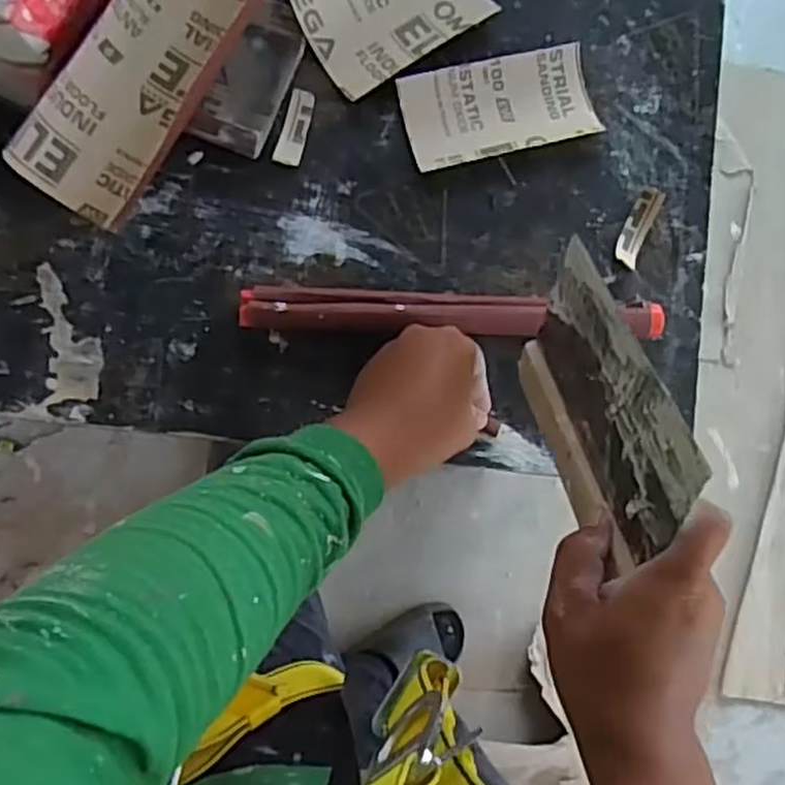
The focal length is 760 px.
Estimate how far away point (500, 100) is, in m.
0.610
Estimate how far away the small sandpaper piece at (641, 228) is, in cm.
61.9
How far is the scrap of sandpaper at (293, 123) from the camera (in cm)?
59.6
